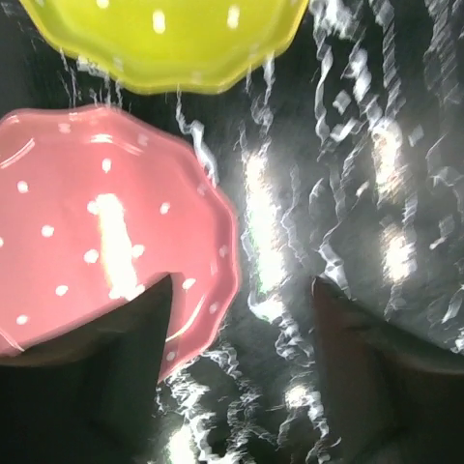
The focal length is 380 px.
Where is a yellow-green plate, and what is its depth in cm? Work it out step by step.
Location: (158, 45)
Endpoints: (53, 46), (287, 46)
Span in pixels = 287 - 53 = 234 px
Actual span ≈ 14.0 cm
Depth = focal length · actual span / span in pixels = 380 · 14.0 / 234 = 22.7 cm
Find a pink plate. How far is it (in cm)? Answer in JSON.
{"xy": [70, 210], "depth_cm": 25.3}
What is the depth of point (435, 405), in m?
0.051
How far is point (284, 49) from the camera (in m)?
0.263
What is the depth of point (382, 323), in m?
0.096
